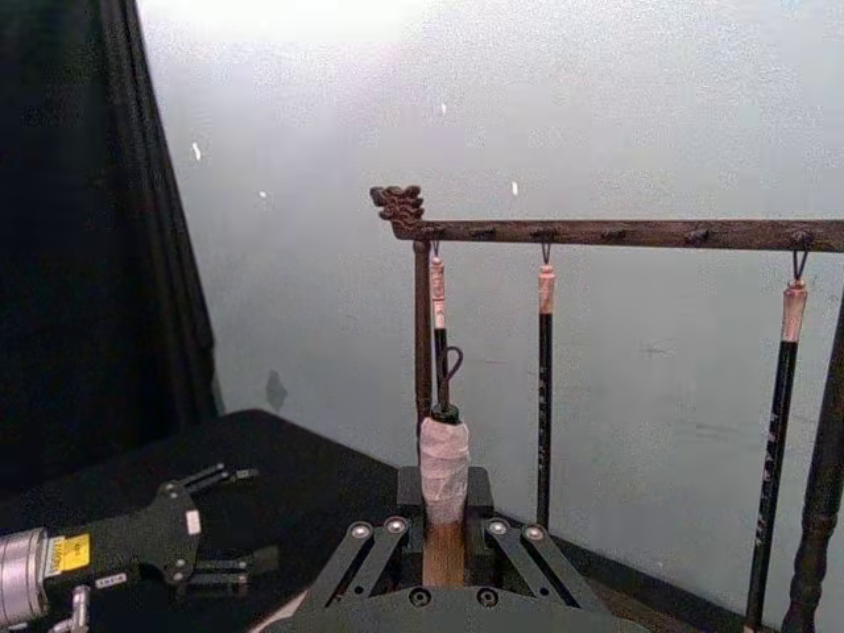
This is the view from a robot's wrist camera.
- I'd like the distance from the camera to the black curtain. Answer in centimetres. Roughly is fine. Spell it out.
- eighty-nine centimetres
